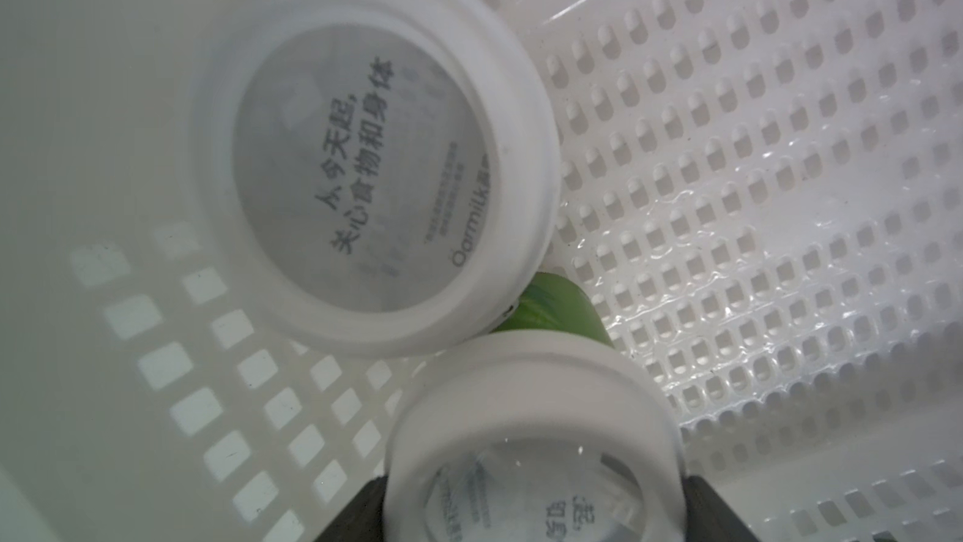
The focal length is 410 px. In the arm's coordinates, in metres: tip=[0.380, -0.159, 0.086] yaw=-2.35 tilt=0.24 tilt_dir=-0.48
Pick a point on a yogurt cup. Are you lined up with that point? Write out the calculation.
Yogurt cup: at (534, 499)
Spot straight below the gripper: (538, 496)
Offset right in the image ≈ 0.000 m
Offset up in the image ≈ 0.008 m
Image right, in the arm's axes = (cos(yaw), sin(yaw)) = (cos(-2.35), sin(-2.35)) = (-0.703, -0.711)
Image up, in the arm's axes = (-sin(yaw), cos(yaw)) = (0.711, -0.703)
Move = offset right * image right + offset up * image up = 0.000 * (-0.703, -0.711) + 0.008 * (0.711, -0.703) = (0.006, -0.006) m
Target = tip + move = (0.380, -0.159) + (0.006, -0.006) = (0.386, -0.165) m
Length of the move = sqrt(0.006^2 + (-0.006)^2) = 0.008 m
Lined up (within 0.02 m)? 0.008 < 0.02, so yes
